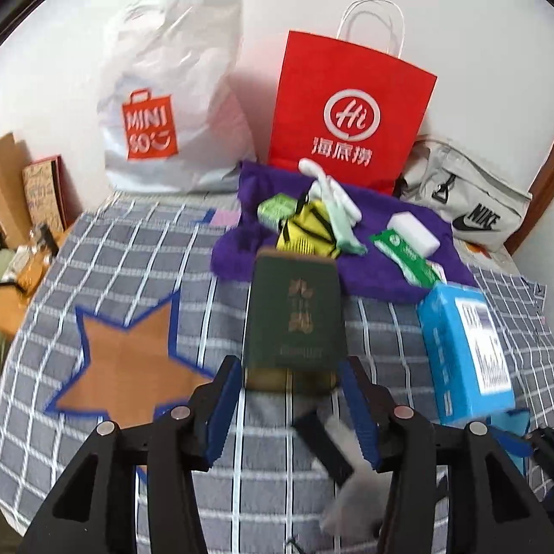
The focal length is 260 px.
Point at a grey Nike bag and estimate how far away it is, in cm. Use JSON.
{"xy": [466, 200], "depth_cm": 38.9}
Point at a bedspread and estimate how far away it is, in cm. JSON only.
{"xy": [125, 273], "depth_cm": 26.5}
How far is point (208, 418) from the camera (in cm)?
7.4
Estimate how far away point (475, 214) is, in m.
0.401
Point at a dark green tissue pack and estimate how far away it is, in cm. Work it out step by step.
Pixel: (295, 318)
Edges: (247, 317), (344, 328)
Size in the image = √((344 - 247)² + (328 - 317)²) = 98 px
Physical size ≈ 7.6 cm
Distance from the camera = focal length · physical size / size in the image = 260 · 7.6 / 98 = 20.2 cm
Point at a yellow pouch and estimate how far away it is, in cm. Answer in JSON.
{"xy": [307, 232], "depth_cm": 31.3}
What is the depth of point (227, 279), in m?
0.281
